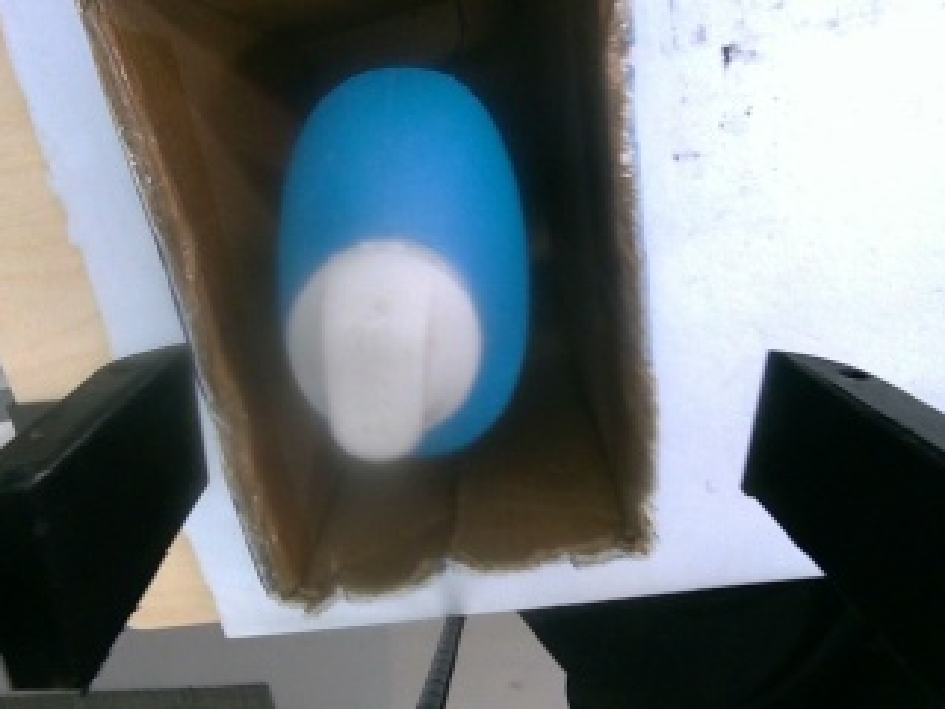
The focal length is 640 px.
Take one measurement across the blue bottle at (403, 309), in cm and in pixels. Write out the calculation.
True span ≈ 7.9 cm
Opposite edges: (403, 69), (403, 453)
Span in the image = 453 − 69 = 384 px
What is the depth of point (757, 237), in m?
0.280
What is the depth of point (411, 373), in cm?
11.4
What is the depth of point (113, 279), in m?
0.318
